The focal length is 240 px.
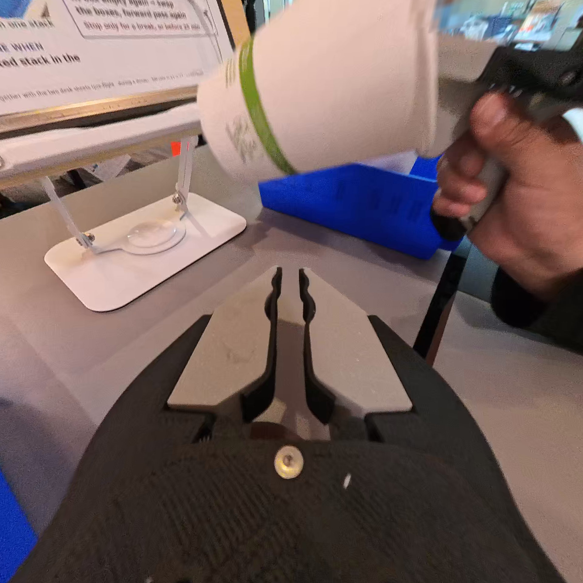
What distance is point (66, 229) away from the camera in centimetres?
35.5

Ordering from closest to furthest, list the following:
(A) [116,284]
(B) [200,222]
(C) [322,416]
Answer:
(C) [322,416]
(A) [116,284]
(B) [200,222]

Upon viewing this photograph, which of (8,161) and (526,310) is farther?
(526,310)

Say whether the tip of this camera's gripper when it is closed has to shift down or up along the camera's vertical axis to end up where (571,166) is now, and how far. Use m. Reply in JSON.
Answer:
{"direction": "up", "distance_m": 0.059}

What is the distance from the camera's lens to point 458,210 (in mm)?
192

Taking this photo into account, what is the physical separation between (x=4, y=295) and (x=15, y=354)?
3.73 inches

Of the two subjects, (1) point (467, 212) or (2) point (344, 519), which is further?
(1) point (467, 212)

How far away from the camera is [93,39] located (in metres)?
0.18

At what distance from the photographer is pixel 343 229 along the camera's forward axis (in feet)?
1.16

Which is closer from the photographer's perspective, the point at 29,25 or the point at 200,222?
the point at 29,25

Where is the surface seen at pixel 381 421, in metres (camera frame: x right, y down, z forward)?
(0.022, 0.032, 0.061)

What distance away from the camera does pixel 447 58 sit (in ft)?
0.42

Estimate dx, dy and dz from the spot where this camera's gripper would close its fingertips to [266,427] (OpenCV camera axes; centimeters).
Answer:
(-1.9, 12.0, 3.6)

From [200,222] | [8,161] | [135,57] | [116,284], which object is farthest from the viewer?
[200,222]

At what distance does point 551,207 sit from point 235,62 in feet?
0.68

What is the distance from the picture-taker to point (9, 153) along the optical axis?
15.2 cm

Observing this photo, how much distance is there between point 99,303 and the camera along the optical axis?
262mm

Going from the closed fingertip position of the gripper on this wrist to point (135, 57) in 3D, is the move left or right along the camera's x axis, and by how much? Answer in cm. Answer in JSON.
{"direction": "left", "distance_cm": 12.7}

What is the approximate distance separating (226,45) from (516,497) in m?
0.45

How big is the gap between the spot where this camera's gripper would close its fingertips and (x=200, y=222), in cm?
26.9

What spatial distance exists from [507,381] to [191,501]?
27.2 centimetres

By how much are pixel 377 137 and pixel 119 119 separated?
0.21 m

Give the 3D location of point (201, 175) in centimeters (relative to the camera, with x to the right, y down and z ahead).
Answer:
(-17.6, -22.6, 47.7)

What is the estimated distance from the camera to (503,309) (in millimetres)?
229

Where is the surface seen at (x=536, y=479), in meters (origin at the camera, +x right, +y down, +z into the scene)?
(0.170, 0.130, 0.169)

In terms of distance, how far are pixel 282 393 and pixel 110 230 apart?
1.096ft

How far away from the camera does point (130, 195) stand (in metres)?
0.42
